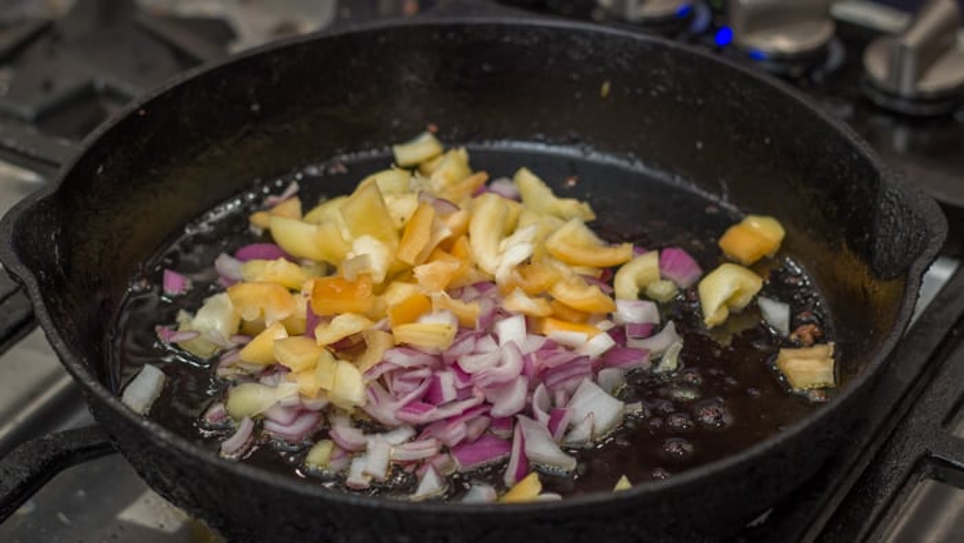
- sensor-to-diced orange pepper near <262, 301> distance: 0.57 meters
- distance from the white onion piece near <596, 408> to the yellow vegetable piece near <585, 247>: 0.08 meters
- the spot at pixel <33, 363> depth: 0.58 meters
